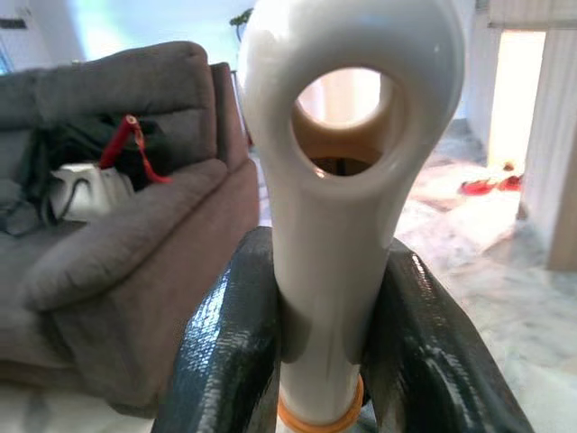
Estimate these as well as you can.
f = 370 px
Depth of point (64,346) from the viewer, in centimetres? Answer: 89.9cm
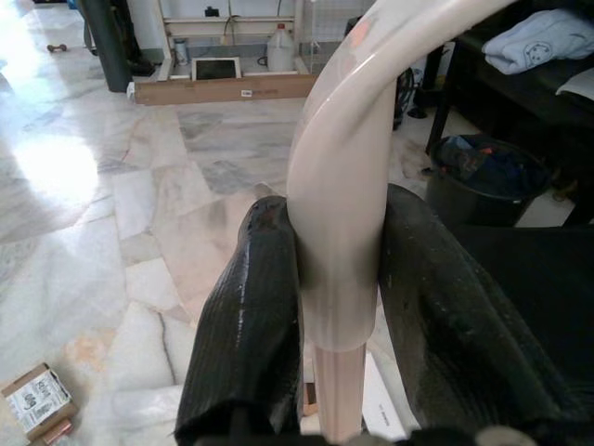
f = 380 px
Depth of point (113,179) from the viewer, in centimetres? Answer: 129.0cm
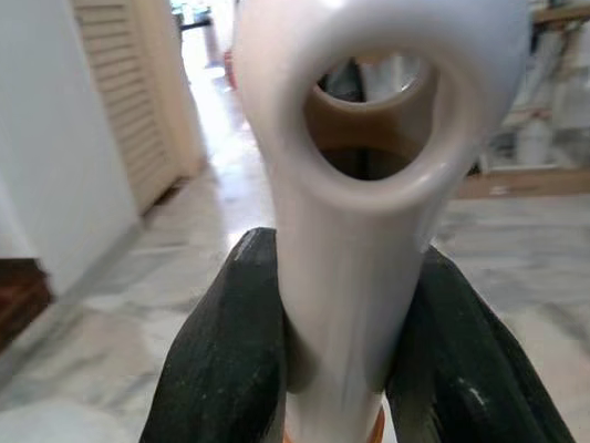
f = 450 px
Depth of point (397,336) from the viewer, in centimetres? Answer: 7.2cm
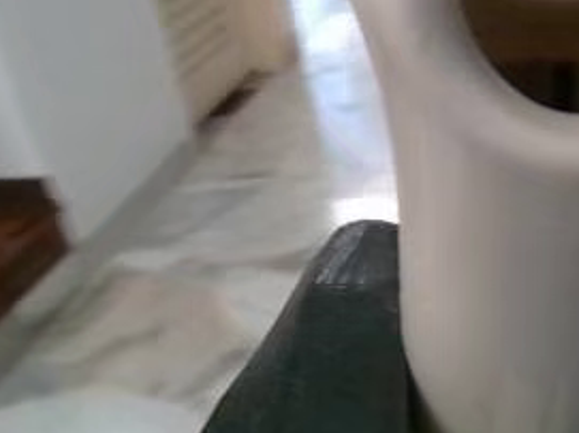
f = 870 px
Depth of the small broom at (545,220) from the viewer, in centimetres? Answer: 5.4cm
